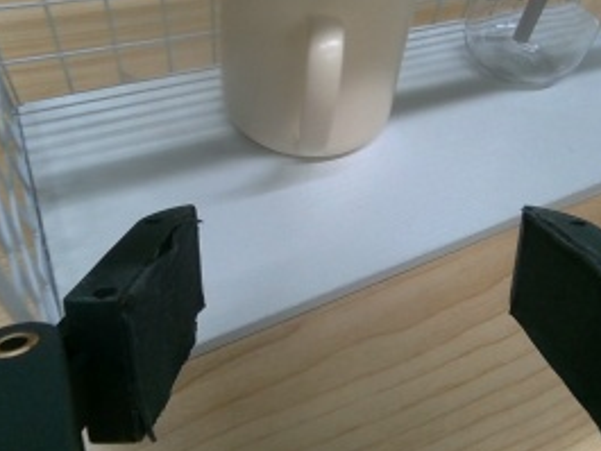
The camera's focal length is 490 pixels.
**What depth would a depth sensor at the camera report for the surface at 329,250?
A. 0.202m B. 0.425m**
A

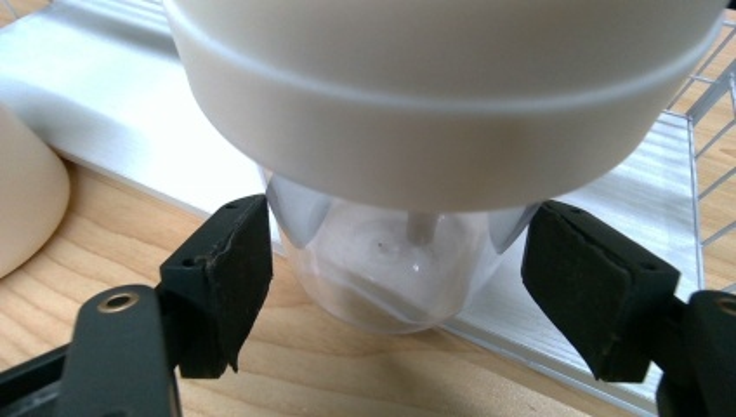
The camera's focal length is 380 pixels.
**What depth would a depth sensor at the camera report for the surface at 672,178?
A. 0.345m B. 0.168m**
B

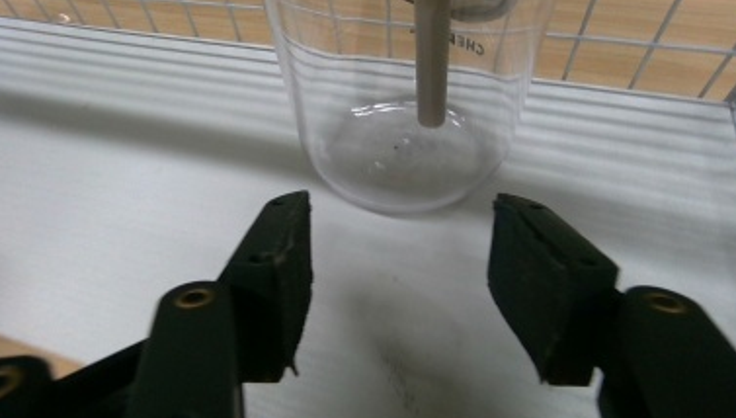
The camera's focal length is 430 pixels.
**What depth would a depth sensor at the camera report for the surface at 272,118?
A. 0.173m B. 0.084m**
A

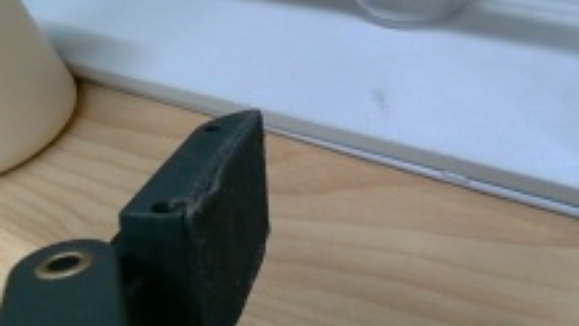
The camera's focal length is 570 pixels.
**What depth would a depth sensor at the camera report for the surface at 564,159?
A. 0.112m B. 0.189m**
B

